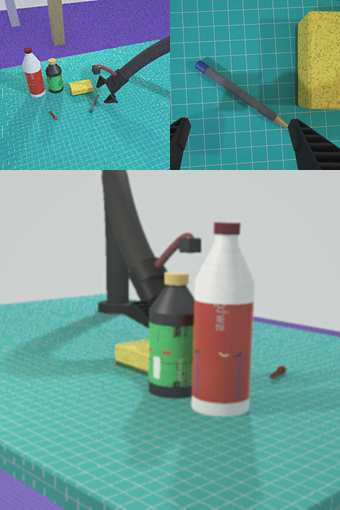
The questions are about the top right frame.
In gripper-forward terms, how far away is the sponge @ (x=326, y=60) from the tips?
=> 0.050 metres along the approach axis.
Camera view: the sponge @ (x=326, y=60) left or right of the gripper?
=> It's right for the sponge @ (x=326, y=60).
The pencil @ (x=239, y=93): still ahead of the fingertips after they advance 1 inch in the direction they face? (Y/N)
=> Y
